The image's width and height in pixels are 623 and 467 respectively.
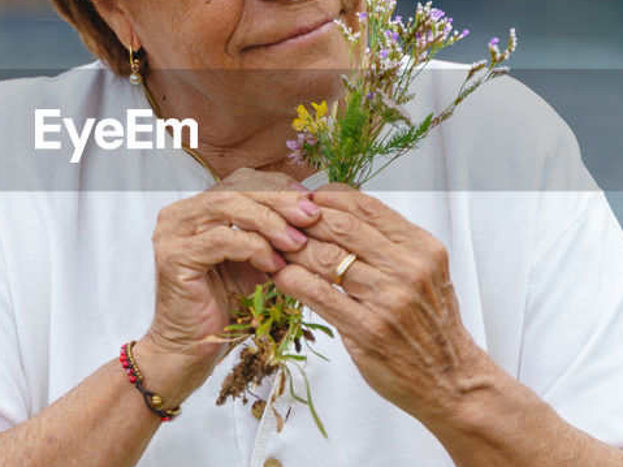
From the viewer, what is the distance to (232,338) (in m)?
1.86

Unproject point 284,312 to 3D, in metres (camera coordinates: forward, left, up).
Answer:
(1.90, 0.04, -0.10)

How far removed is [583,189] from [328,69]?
403mm

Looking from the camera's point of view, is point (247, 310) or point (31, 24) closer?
point (247, 310)

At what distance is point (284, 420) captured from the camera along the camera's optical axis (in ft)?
6.69

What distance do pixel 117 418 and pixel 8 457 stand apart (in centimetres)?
15

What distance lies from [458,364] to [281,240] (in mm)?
258

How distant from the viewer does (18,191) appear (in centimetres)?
213

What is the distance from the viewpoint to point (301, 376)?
208 cm

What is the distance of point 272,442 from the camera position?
2.03 metres

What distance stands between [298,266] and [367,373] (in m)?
0.15

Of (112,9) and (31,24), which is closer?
(112,9)

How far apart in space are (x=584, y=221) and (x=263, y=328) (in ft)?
1.65

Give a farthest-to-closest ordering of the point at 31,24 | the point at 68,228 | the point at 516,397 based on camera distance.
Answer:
1. the point at 31,24
2. the point at 68,228
3. the point at 516,397

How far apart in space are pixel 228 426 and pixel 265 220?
1.26 feet

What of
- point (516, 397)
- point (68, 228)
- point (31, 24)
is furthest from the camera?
point (31, 24)

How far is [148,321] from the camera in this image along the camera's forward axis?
210 cm

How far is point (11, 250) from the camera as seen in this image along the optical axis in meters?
2.08

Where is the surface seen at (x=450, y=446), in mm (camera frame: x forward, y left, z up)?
(1822, -168, -258)

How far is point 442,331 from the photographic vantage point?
5.81 ft

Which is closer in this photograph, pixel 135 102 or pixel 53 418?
pixel 53 418

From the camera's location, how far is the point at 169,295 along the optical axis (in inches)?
71.8

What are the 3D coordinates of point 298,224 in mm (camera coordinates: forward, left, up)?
(1812, 16, 11)
